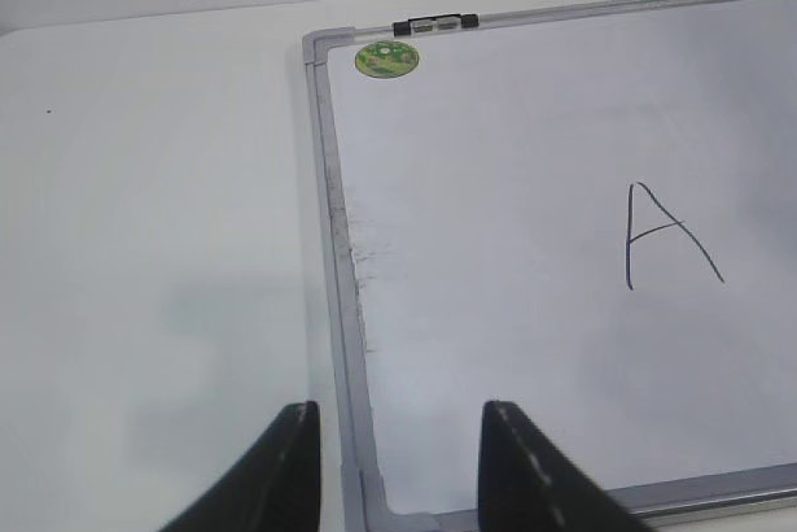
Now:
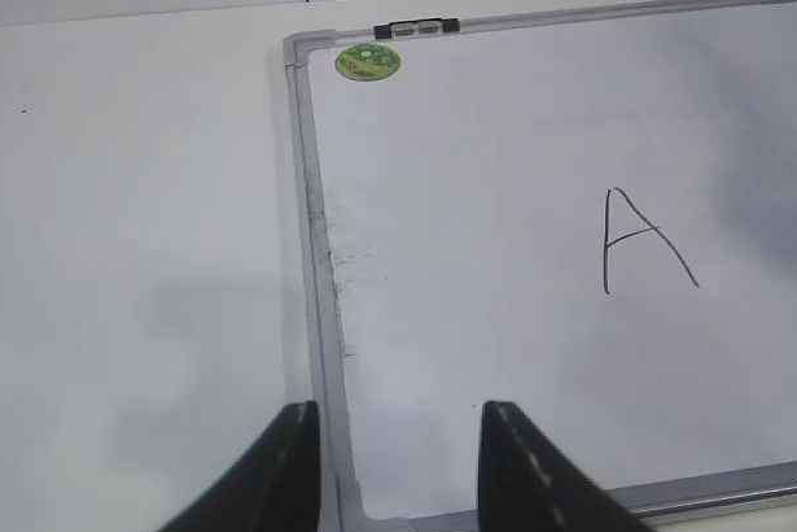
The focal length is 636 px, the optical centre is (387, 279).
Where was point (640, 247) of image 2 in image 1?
[664, 242]
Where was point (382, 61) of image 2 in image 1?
[401, 58]
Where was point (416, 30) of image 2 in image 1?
[435, 26]
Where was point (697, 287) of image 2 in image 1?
[723, 283]
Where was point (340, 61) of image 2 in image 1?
[359, 58]
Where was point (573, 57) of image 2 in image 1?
[594, 52]
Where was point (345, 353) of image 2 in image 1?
[367, 349]
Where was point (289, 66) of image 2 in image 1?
[309, 64]
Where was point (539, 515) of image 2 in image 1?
on the gripper
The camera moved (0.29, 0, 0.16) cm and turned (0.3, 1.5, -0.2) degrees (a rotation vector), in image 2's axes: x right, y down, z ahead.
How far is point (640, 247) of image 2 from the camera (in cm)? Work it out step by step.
Same point in image 1: (664, 242)
Lens distortion: small
With the camera's turn undone = (664, 242) rotated by (-0.3, -1.5, 0.2) degrees = (644, 247)
Parallax in x = 644 − 640 = 4 px, too small to triangulate
Depth ≈ 41.1 cm
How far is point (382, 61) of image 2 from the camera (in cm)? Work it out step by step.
Same point in image 1: (401, 58)
Lens distortion: small
With the camera's turn undone = (401, 58) rotated by (-0.3, -1.5, 0.2) degrees = (385, 62)
Parallax in x = 385 − 382 = 3 px, too small to triangulate
Depth ≈ 55.5 cm
